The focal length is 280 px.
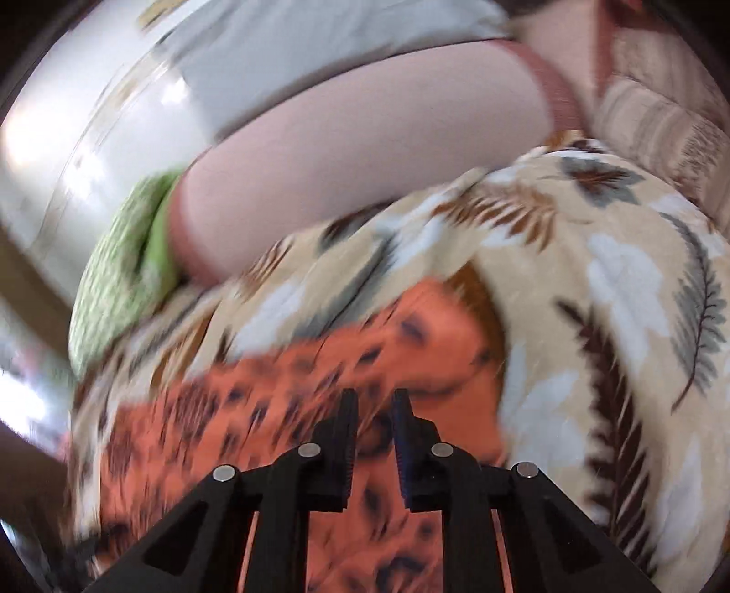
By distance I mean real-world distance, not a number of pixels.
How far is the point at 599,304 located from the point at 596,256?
47 millimetres

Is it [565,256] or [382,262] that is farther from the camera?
[382,262]

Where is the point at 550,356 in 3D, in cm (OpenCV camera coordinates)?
(13.0, 2.6, 16.9)

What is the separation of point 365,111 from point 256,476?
0.459 m

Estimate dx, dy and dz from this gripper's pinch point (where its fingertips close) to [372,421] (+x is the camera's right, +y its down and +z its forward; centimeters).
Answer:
(0.1, 2.6, 3.8)

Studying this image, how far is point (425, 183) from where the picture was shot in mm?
391

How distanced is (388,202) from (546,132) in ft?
1.057

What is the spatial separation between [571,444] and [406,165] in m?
0.409

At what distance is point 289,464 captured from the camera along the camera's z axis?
0.072 meters

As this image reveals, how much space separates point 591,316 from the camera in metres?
0.164

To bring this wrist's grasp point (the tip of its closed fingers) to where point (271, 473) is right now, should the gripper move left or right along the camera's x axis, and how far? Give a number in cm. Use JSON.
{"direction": "left", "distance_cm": 2.9}

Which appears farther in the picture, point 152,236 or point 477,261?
point 152,236

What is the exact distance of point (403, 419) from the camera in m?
0.097

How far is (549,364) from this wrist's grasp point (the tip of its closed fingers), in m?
0.131

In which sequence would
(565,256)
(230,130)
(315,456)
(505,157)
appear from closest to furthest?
1. (315,456)
2. (565,256)
3. (505,157)
4. (230,130)

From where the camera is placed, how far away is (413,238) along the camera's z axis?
29.1 centimetres

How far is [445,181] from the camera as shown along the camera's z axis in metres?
0.388

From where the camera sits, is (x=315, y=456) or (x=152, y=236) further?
(x=152, y=236)

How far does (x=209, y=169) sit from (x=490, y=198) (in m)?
0.485

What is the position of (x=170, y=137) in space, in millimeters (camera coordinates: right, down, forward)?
(-539, -496, 491)

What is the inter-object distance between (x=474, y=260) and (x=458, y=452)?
206mm

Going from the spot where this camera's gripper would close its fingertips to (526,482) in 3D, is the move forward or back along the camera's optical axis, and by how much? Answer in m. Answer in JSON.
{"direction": "back", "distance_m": 0.069}

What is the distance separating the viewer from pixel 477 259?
0.799 ft

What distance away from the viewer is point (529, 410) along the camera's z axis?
157 mm

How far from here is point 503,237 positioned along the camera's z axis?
244mm

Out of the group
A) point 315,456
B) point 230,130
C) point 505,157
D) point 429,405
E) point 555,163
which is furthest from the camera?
point 230,130

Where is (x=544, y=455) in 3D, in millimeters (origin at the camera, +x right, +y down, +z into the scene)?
(110, 84, 135)
